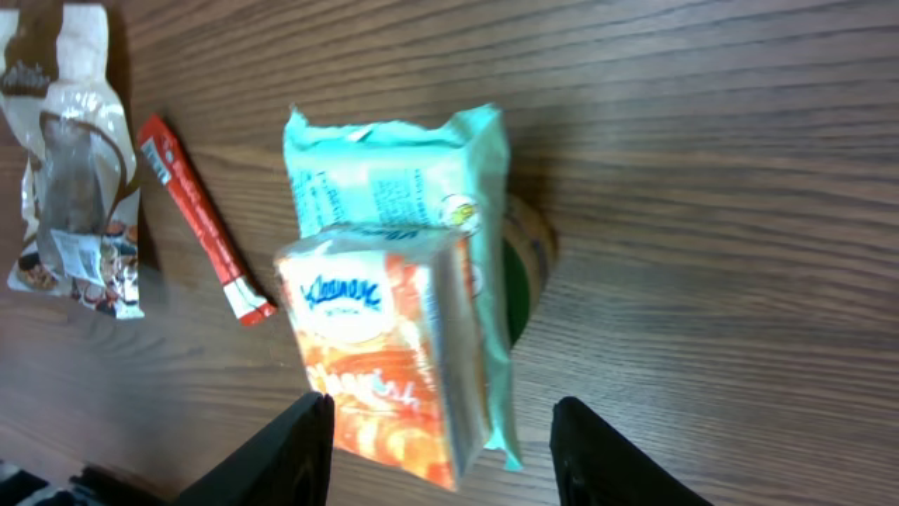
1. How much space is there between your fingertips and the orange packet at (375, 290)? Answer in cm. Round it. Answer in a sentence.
The distance separating the orange packet at (375, 290) from the fingertips is 4 centimeters.
